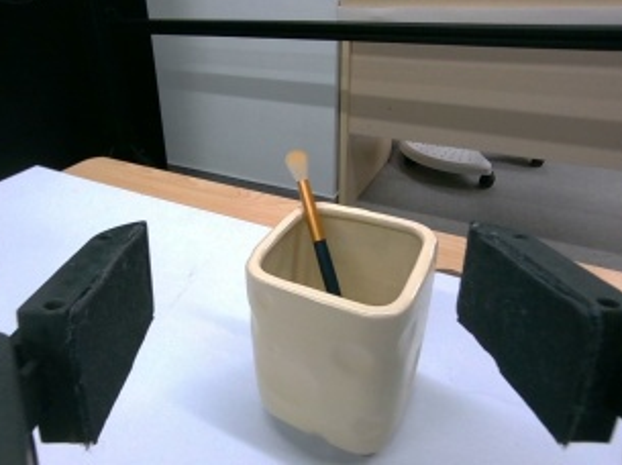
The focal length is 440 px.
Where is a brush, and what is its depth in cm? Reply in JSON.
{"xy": [313, 227], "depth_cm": 24.8}
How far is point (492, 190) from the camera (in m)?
1.802
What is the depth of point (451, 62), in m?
1.221
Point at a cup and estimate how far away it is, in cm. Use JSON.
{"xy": [341, 353], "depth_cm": 19.6}
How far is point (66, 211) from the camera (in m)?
0.500
